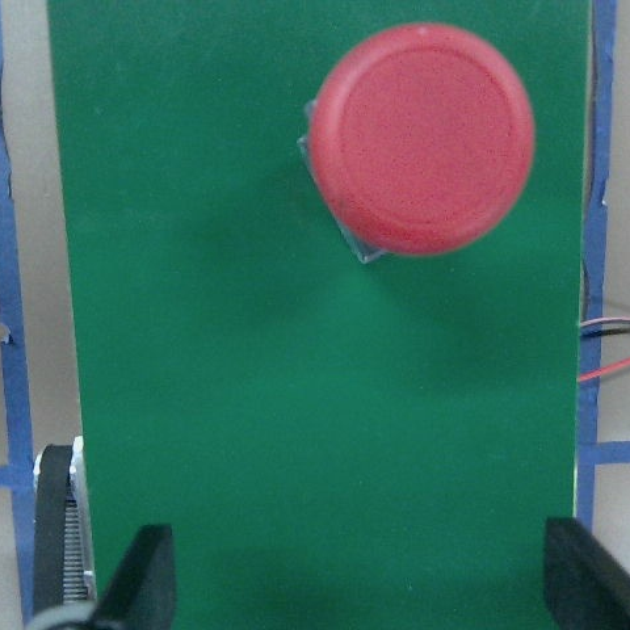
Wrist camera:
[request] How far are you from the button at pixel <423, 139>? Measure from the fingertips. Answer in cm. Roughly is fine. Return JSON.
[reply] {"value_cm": 10}
